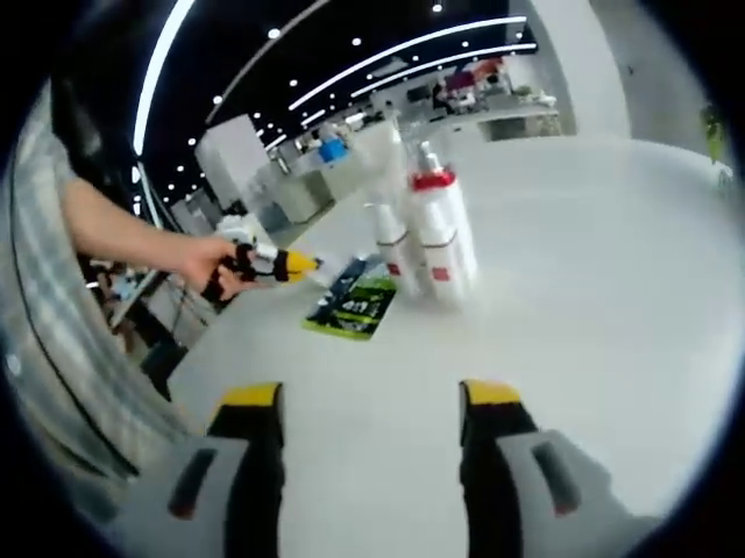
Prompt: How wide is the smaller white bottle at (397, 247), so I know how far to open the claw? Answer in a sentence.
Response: The real-world width of the smaller white bottle at (397, 247) is close to 3.2 centimetres.

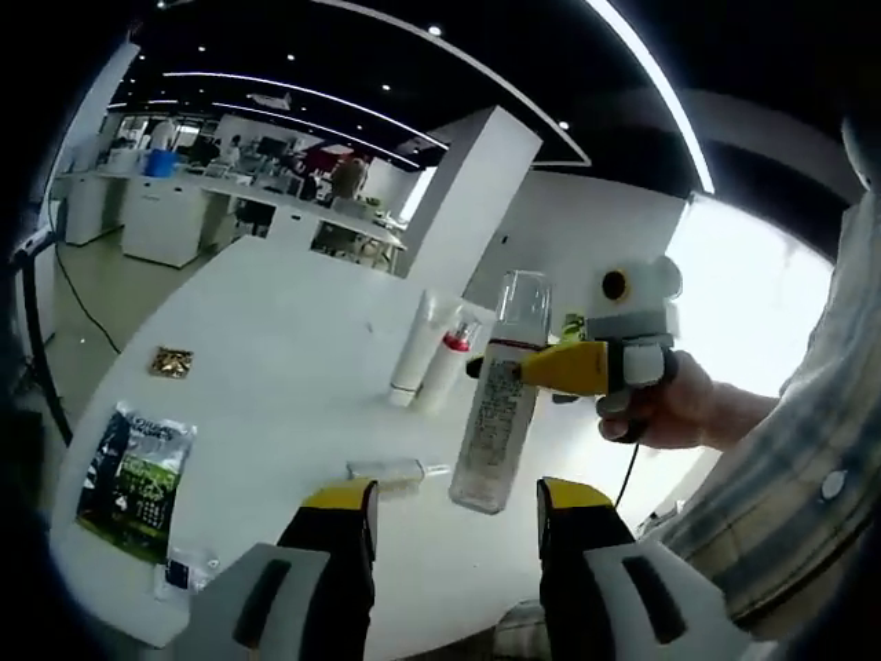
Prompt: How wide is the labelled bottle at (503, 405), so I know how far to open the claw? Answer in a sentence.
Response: The real-world width of the labelled bottle at (503, 405) is close to 2.6 centimetres.

